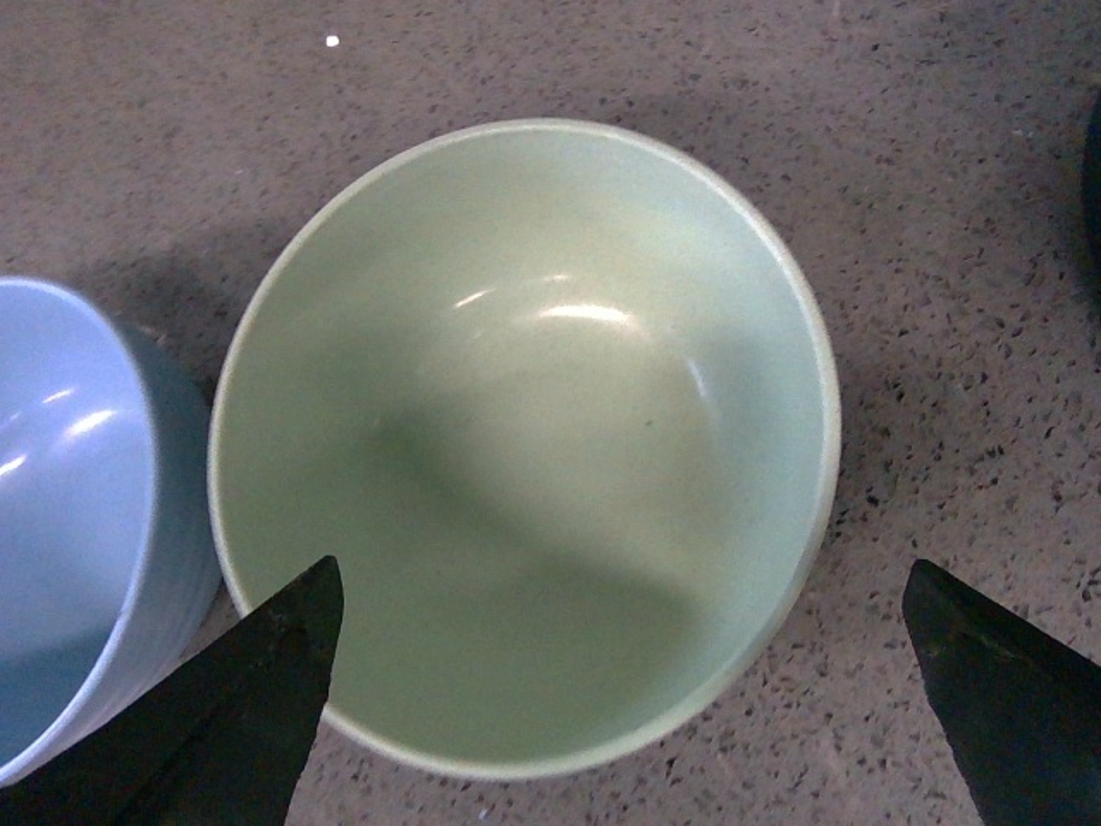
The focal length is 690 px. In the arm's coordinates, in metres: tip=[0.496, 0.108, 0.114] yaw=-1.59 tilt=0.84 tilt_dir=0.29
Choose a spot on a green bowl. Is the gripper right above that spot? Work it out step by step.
Green bowl: pixel (528, 382)
Where the gripper would land: (670, 587)
Offset right in the picture ≈ -0.036 m
Offset up in the picture ≈ 0.052 m
Picture right, in the arm's axes = (cos(yaw), sin(yaw)) = (cos(-1.59), sin(-1.59)) = (-0.019, -1.000)
Picture up, in the arm's axes = (-sin(yaw), cos(yaw)) = (1.000, -0.019)
Move = offset right * picture right + offset up * picture up = -0.036 * (-0.019, -1.000) + 0.052 * (1.000, -0.019) = (0.053, 0.035) m
New position = tip + move = (0.496, 0.108) + (0.053, 0.035) = (0.549, 0.143) m
Length of the move = sqrt(0.053^2 + 0.035^2) = 0.064 m
Lined up (within 0.02 m)? 0.064 >= 0.02, so no
